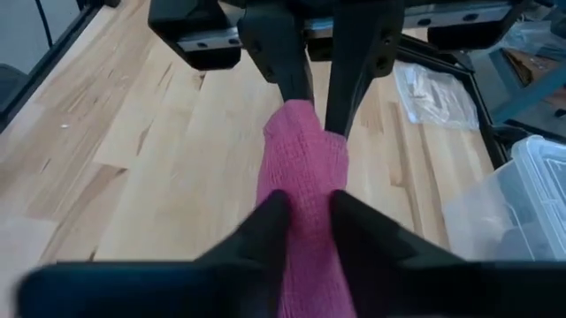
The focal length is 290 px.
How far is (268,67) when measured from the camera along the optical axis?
0.486ft

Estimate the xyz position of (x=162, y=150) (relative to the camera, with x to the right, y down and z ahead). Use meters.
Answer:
(-0.150, -0.008, 0.358)

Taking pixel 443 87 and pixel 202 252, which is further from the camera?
pixel 443 87

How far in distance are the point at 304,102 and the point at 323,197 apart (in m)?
0.05

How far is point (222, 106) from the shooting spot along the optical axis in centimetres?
42.0

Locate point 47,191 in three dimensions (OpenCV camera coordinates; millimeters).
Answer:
(-245, 36, 297)

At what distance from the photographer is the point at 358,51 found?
129 millimetres

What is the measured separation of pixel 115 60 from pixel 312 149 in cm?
40.8

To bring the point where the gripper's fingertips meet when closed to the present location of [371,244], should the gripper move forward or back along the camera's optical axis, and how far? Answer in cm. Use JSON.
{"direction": "back", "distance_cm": 4.1}

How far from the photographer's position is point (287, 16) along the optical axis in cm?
13.1

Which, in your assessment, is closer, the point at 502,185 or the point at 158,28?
the point at 158,28

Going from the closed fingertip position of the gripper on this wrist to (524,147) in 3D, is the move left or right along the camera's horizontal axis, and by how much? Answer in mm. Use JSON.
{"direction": "right", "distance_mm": 260}

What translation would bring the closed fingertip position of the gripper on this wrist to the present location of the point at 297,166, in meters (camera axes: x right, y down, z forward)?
(-0.005, -0.015, 0.002)

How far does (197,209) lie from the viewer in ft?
1.09

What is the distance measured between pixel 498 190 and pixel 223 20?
14.63 inches

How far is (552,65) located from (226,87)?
5.958 ft

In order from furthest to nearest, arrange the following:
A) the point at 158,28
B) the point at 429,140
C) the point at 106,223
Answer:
the point at 429,140 > the point at 106,223 > the point at 158,28

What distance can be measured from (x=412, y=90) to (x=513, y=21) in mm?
467

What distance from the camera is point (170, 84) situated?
0.41 metres

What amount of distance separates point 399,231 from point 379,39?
0.330 feet

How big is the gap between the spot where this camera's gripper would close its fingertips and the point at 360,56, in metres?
0.07

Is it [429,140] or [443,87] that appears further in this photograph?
[443,87]

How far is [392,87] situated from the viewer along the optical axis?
1.842 feet

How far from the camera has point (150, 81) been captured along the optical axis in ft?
1.33

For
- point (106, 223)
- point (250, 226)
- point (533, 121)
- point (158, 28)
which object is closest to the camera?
point (250, 226)

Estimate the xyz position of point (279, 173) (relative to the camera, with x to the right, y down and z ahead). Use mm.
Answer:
(-1, 7, 113)

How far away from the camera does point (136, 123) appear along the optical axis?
14.47 inches
